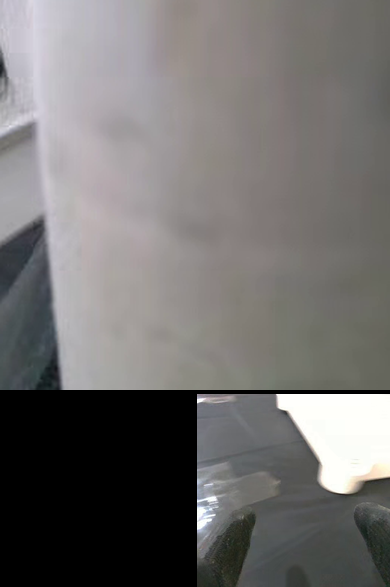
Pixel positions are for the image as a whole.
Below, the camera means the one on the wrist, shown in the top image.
Q: What's the distance from my viewpoint to the leg at [330, 151]? Round it. Answer in a sentence.
A: From the viewpoint of this photo, the leg at [330, 151] is 5 centimetres away.
Q: What's the distance from my viewpoint to point [85, 249]? Round it. Answer in a sentence.
A: From the viewpoint of this photo, point [85, 249] is 6 centimetres away.
Q: What's the distance from my viewpoint to point [112, 349]? Round it. Answer in a sentence.
A: From the viewpoint of this photo, point [112, 349] is 6 centimetres away.
Q: What's the distance from my viewpoint to point [176, 132]? Round it. Answer in a sentence.
A: From the viewpoint of this photo, point [176, 132] is 5 centimetres away.
Q: What's the distance from my viewpoint to point [91, 342]? Round it. Answer in a sentence.
A: From the viewpoint of this photo, point [91, 342] is 7 centimetres away.
Q: What's the distance from my viewpoint to point [362, 144]? Round it. Answer in a sentence.
A: From the viewpoint of this photo, point [362, 144] is 5 centimetres away.
